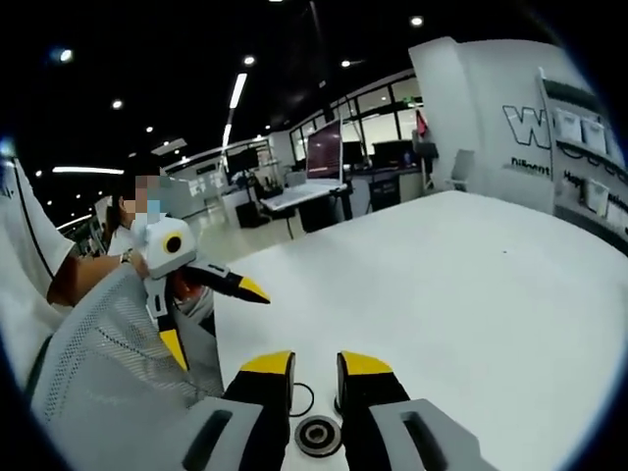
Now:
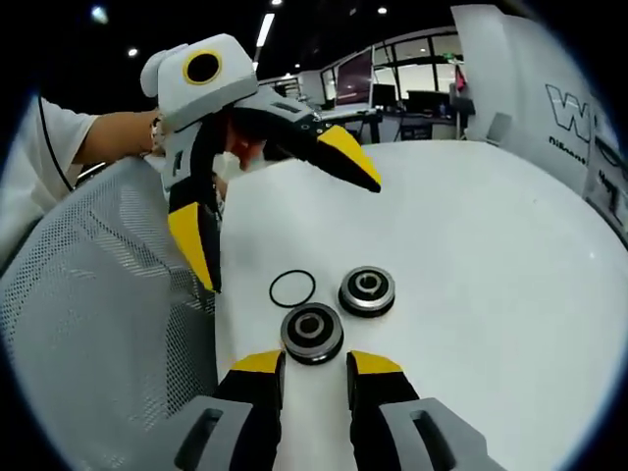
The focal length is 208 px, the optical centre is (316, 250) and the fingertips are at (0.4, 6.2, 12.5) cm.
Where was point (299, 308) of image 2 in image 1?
[306, 420]
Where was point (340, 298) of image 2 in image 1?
[335, 404]
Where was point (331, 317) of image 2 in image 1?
[331, 425]
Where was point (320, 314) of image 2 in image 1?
[323, 424]
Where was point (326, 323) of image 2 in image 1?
[328, 431]
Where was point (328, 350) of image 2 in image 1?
[334, 449]
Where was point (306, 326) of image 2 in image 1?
[314, 434]
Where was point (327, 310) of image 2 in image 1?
[327, 420]
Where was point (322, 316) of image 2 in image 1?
[325, 426]
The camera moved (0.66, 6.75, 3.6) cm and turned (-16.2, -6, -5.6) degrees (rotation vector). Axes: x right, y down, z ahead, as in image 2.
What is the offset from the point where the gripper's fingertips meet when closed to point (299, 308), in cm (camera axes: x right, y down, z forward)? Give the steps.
Same point in image 1: (306, 420)
Lens distortion: too large to triangulate
Depth ~ 14.6 cm
Right of the camera = (x - centre x) * depth / focal length = (299 - 316) * 14.6 / 208 = -1.2 cm
Down from the camera = (y - centre y) * depth / focal length = (308 - 250) * 14.6 / 208 = 4.1 cm
Offset = (right, down, depth) - fingertips = (-1.2, 4.1, 14.6) - (0.4, 6.2, 12.5) = (-1.6, -2.1, 2.1) cm
Between the fingers? no
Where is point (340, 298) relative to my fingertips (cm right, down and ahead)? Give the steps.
Same point in image 1: (335, 404)
Lens distortion: too large to triangulate
Depth ~ 15.8 cm
Right of the camera ~ 1.8 cm
Down from the camera ~ 3.8 cm
Offset = (right, down, depth) - fingertips = (1.8, 3.8, 15.8) - (0.4, 6.2, 12.5) = (1.4, -2.4, 3.3) cm
Between the fingers? no
